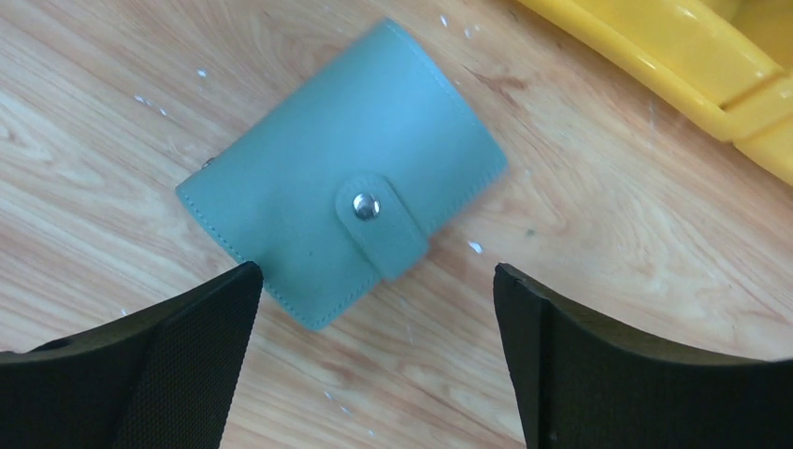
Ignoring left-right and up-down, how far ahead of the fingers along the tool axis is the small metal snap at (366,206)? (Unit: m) 0.017 m
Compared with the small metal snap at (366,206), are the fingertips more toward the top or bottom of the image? Bottom
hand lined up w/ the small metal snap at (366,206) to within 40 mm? Yep
